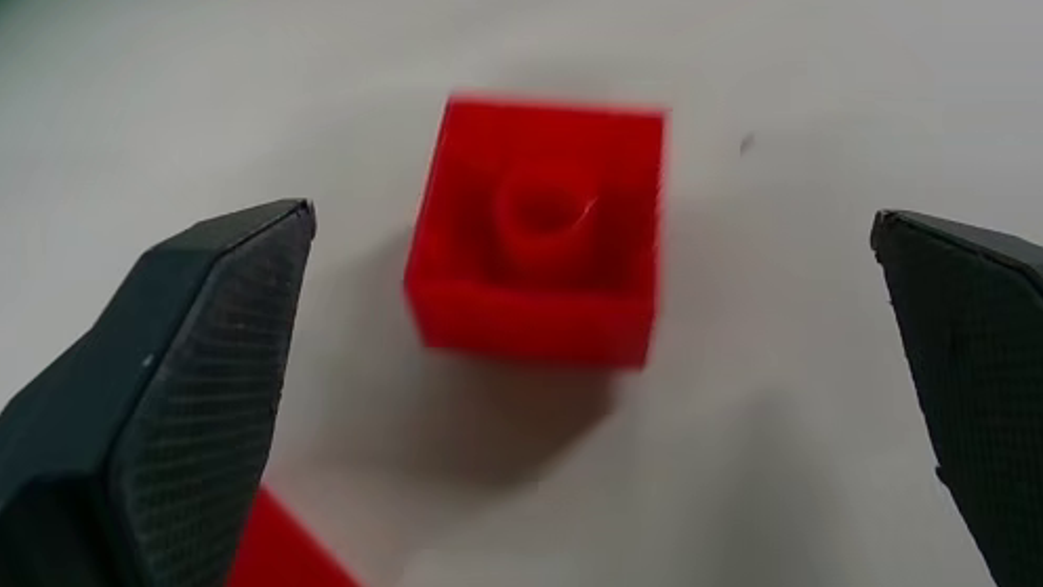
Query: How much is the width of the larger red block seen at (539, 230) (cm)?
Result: Approximately 3.4 cm
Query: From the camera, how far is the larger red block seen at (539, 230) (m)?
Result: Approximately 0.119 m
